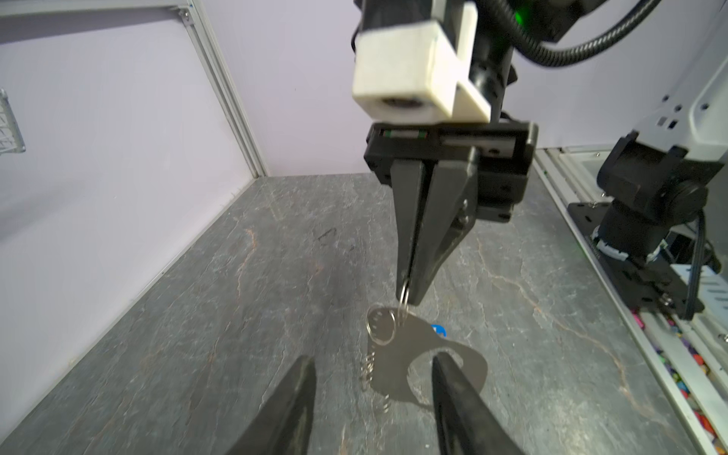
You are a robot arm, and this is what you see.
Measured from the camera, the spot at 228,62 is 61.7cm away.
Comparing the spot at 124,236 with the spot at 446,342, the object at greater depth is the spot at 124,236.
Seen from the camera, the spot at 190,105 lies at a depth of 57.9cm.
Relative to the camera, the spot at 298,244 sits at a depth of 48.2cm.
Of the spot at 667,29 and the spot at 523,377, the camera is farther from the spot at 667,29.
